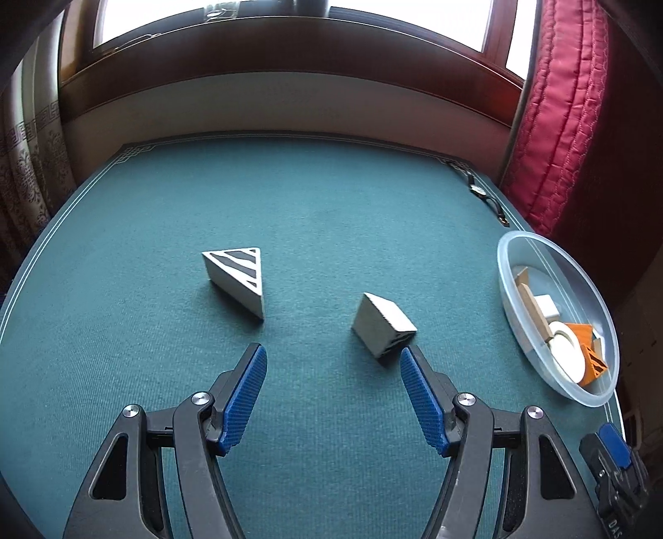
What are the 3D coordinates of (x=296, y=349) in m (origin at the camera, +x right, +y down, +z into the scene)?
(-0.023, 0.045, 0.162)

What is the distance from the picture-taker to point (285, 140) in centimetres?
38.4

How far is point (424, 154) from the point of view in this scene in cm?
44.4

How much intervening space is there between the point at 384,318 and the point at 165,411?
117 millimetres

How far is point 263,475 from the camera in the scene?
0.107 m

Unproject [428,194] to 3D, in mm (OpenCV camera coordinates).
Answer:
(135, -121, 328)

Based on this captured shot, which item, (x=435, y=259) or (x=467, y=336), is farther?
(x=435, y=259)

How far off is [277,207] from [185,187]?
132mm

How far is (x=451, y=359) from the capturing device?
0.171 meters

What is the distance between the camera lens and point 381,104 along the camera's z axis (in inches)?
15.57

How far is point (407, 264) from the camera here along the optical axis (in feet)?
0.749

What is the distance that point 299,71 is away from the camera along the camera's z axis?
1.099ft

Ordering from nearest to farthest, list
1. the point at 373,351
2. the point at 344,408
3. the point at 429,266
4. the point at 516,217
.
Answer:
the point at 344,408 < the point at 373,351 < the point at 429,266 < the point at 516,217

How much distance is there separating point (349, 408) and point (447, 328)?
0.103 meters

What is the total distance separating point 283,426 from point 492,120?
653 mm

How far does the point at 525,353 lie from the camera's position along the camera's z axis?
0.564ft

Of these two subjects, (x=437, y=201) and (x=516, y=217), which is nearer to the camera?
(x=437, y=201)

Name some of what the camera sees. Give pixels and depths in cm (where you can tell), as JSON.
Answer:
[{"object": "bowl", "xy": [509, 303], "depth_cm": 17.5}, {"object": "smaller wedge", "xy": [383, 323], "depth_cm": 14.3}, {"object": "red curtain", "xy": [560, 125]}, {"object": "wristwatch", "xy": [485, 195], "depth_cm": 35.9}, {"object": "larger wedge", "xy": [238, 279], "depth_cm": 15.3}]
